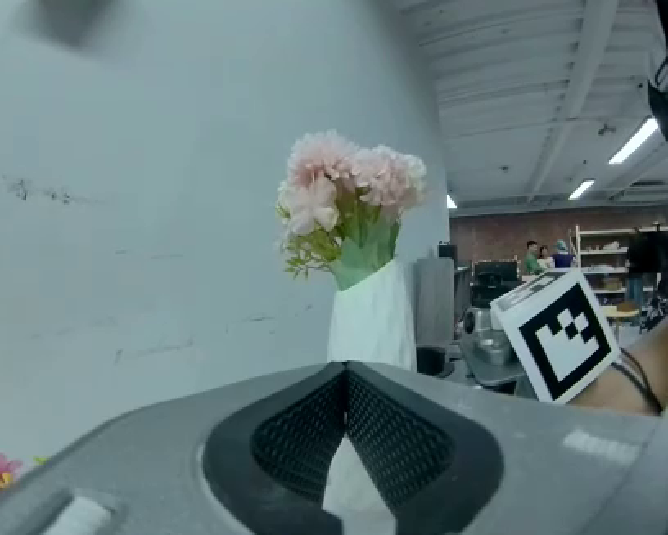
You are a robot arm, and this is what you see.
Operator: Which one is deeper in the image, point [567, 203] or point [336, 85]?
Robot: point [567, 203]
Operator: In terms of distance to the camera, which is greater: point [316, 318] or point [261, 270]?
Robot: point [316, 318]
Operator: Work out how far point [354, 242] is from the camera's viewpoint.
Robot: 17 centimetres
Operator: Could you estimate how far point [518, 200] is from the camera?
Robot: 352 centimetres
Operator: So how far away from us is point [154, 290] in this picture?
Robot: 26 centimetres
Operator: Taking depth into account, what's the distance between point [261, 270] and point [518, 200]?
Robot: 468 centimetres
Operator: If I drew a straight line from point [354, 242] to point [154, 290], how long would it be?
Robot: 25 centimetres
Operator: Give me the direct distance from point [316, 318] to point [567, 203].
Robot: 479 centimetres
